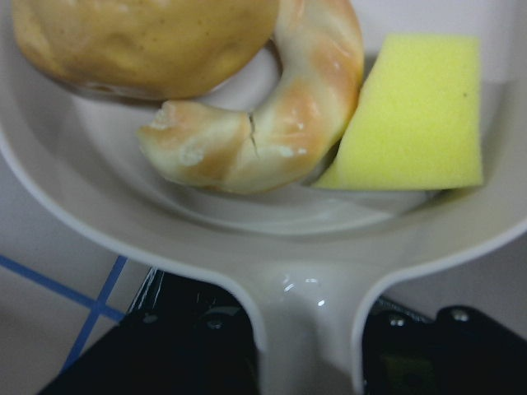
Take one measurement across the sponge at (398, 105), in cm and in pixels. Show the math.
True size ~ 5.9 cm
Opposite edges: (398, 34), (398, 189)
Size in the image = 189 - 34 = 155 px
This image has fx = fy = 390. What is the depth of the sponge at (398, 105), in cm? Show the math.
Distance from the camera = focal length * true size / size in the image = 390 * 5.9 / 155 = 14.8 cm
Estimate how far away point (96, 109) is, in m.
0.171
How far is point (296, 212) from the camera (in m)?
0.166
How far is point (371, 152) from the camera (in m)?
0.142
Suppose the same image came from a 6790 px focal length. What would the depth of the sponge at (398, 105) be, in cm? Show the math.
Distance from the camera = focal length * true size / size in the image = 6790 * 5.9 / 155 = 258.5 cm
